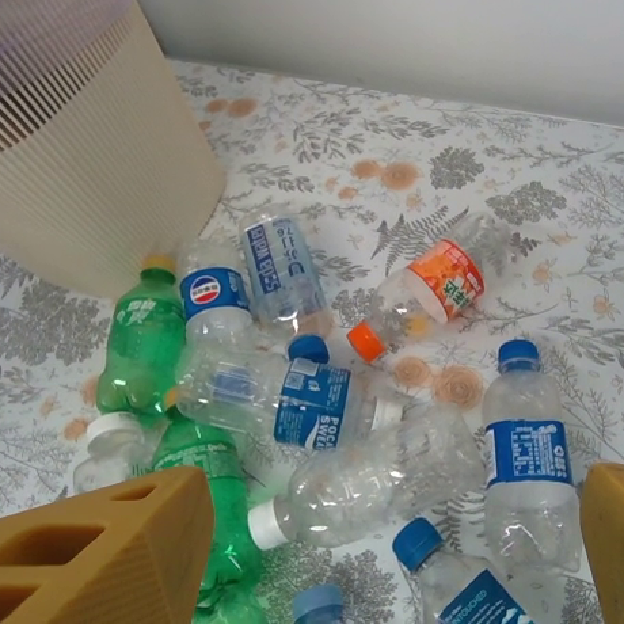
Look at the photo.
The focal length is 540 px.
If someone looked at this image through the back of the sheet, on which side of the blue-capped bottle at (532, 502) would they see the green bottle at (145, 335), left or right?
Right.
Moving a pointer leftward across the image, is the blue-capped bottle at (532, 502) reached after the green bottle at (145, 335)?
No.
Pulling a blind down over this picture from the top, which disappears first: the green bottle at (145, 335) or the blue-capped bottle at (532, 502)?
The green bottle.
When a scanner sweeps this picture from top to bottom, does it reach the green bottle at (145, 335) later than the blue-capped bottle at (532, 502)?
No.
